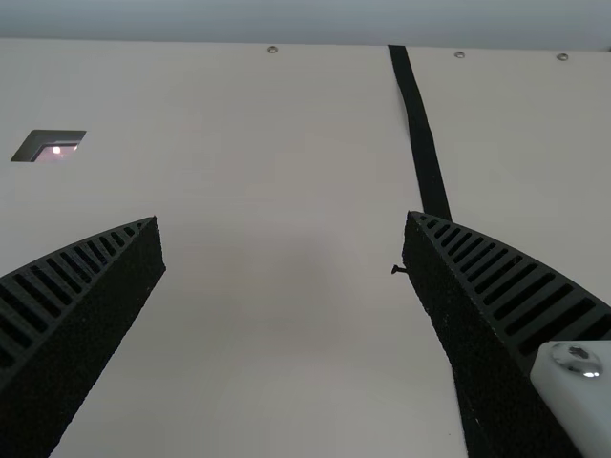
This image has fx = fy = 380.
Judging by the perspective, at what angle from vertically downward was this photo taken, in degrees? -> 36
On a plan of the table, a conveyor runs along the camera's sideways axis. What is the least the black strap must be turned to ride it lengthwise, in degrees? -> 89
